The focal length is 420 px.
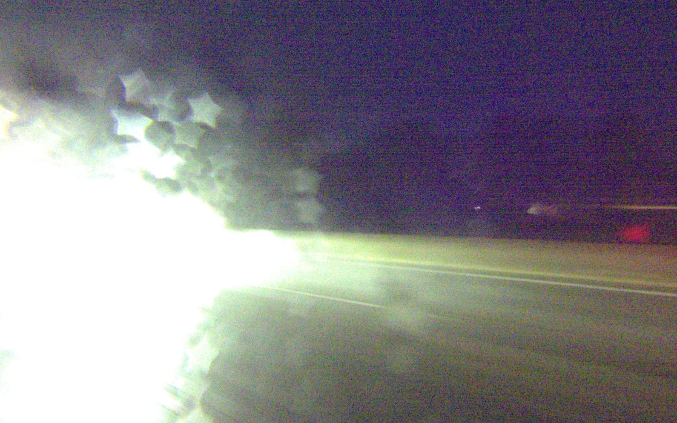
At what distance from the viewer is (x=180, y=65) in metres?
1.53

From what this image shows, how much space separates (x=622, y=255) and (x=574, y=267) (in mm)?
932

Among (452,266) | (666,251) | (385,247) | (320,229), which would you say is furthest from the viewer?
(320,229)

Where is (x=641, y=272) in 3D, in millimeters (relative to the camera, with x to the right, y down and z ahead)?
(6167, 1197, 8745)

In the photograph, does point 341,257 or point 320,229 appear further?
point 320,229

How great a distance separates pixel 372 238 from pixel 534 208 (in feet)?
126

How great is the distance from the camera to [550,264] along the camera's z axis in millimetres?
9895

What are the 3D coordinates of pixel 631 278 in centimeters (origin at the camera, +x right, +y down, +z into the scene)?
(602, 135, 883)

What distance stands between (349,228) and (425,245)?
111 inches

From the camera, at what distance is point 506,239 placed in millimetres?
10690

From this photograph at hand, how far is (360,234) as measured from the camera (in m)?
13.7

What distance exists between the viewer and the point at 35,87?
1.16 metres

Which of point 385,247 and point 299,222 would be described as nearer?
point 385,247

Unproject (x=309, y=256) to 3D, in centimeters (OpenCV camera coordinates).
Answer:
(-99, 152, 1479)

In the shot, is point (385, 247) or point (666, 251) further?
point (385, 247)

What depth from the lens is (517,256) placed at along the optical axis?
10450 mm

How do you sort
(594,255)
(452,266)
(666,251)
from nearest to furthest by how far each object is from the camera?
(666,251) < (594,255) < (452,266)

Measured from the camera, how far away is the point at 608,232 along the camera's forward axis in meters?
10.1

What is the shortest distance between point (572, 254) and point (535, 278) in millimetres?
989

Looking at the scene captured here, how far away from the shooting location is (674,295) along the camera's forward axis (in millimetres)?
7352

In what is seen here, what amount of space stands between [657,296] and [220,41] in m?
9.07

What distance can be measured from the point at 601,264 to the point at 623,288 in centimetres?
140

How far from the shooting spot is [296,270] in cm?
1524
